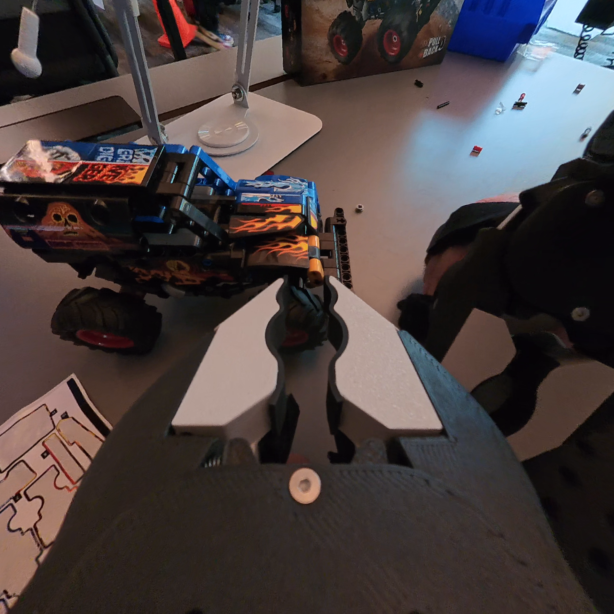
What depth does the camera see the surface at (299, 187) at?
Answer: 15.1cm
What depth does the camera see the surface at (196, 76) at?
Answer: 42.2cm
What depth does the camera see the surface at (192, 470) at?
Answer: 5.5cm
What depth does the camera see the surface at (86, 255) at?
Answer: 13.4cm
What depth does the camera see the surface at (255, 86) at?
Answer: 40.7cm
